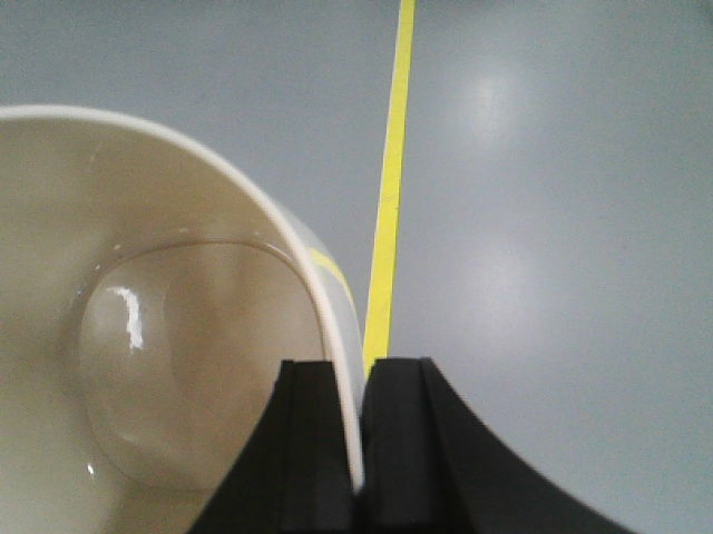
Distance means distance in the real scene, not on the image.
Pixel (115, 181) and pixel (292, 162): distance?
57 in.
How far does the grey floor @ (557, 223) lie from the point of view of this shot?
56 in.
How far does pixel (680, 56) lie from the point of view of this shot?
71 in.
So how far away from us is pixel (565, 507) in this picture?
3 in.
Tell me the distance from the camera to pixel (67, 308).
8 in.
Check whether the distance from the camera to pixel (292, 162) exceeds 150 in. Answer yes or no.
No.
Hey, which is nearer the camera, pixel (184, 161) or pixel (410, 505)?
Pixel (410, 505).
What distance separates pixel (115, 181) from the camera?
7 in.
